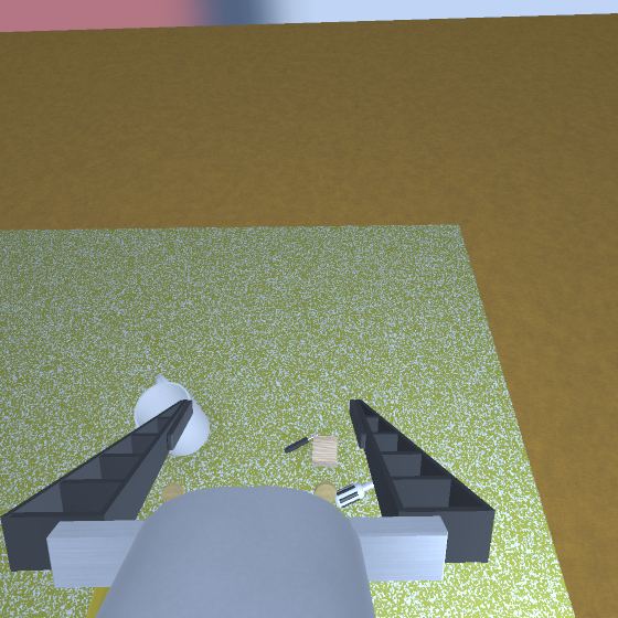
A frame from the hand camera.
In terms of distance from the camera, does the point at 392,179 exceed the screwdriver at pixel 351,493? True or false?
True.
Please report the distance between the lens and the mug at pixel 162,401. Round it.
0.6 m.
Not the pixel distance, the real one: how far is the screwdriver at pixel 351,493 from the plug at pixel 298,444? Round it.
0.1 m.
